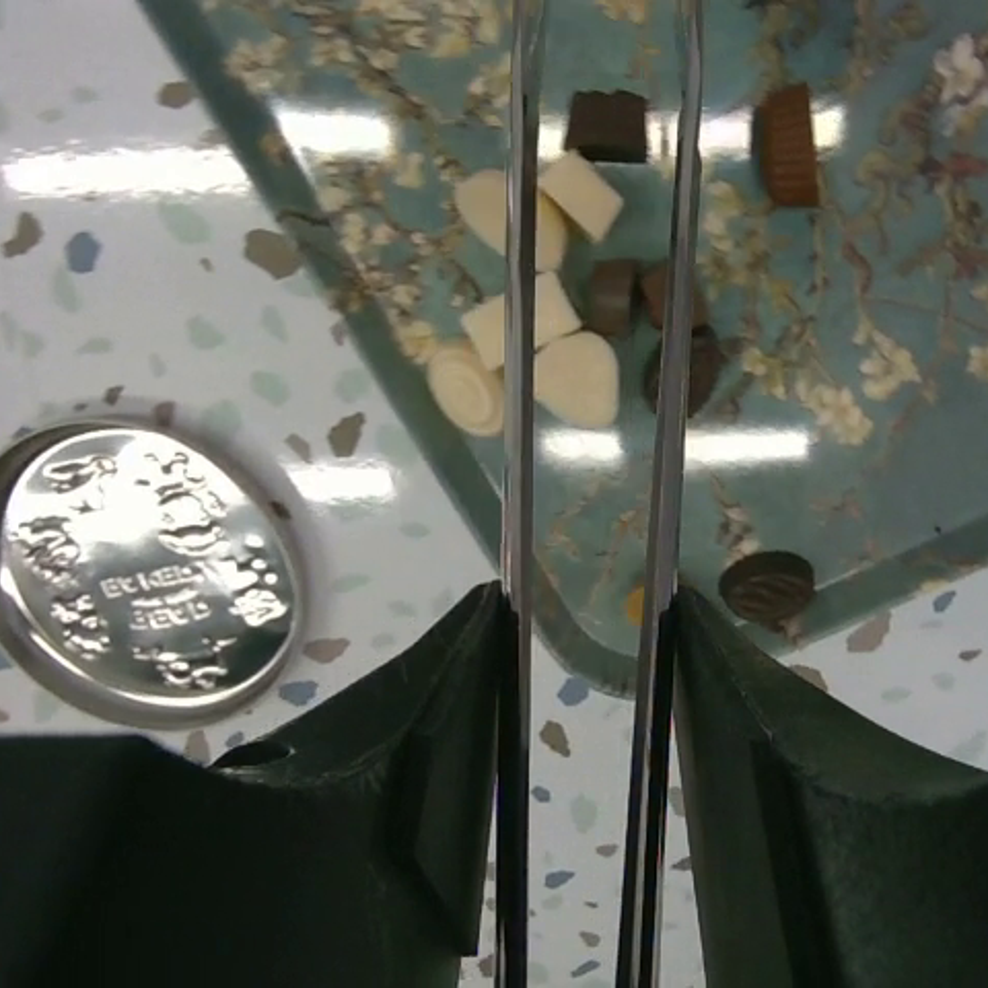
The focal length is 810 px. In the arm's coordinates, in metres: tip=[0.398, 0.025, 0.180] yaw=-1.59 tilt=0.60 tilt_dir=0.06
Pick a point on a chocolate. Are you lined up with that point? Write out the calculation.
Chocolate: at (608, 122)
Spot straight below the gripper: (615, 437)
Gap right in the picture: about -0.002 m
Gap up in the picture: about 0.102 m
Picture right, in the arm's axes = (cos(yaw), sin(yaw)) = (cos(-1.59), sin(-1.59)) = (-0.019, -1.000)
Picture up, in the arm's axes = (-sin(yaw), cos(yaw)) = (1.000, -0.019)
Move = gap right * picture right + gap up * picture up = -0.002 * (-0.019, -1.000) + 0.102 * (1.000, -0.019) = (0.102, 0.000) m
Goal = tip + move = (0.398, 0.025) + (0.102, 0.000) = (0.500, 0.025) m
Length of the move = sqrt(0.102^2 + 0.000^2) = 0.102 m
Lined up (within 0.02 m)? 0.102 >= 0.02, so no
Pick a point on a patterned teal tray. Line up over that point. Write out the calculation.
Patterned teal tray: at (982, 348)
Spot straight below the gripper: (615, 437)
Gap right in the picture: about 0.129 m
Gap up in the picture: about 0.033 m
Picture right, in the arm's axes = (cos(yaw), sin(yaw)) = (cos(-1.59), sin(-1.59)) = (-0.019, -1.000)
Picture up, in the arm's axes = (-sin(yaw), cos(yaw)) = (1.000, -0.019)
Move = gap right * picture right + gap up * picture up = 0.129 * (-0.019, -1.000) + 0.033 * (1.000, -0.019) = (0.031, -0.130) m
Goal = tip + move = (0.398, 0.025) + (0.031, -0.130) = (0.429, -0.105) m
Length of the move = sqrt(0.031^2 + (-0.130)^2) = 0.134 m
Lined up before moving (within 0.02 m)? 0.134 >= 0.02, so no
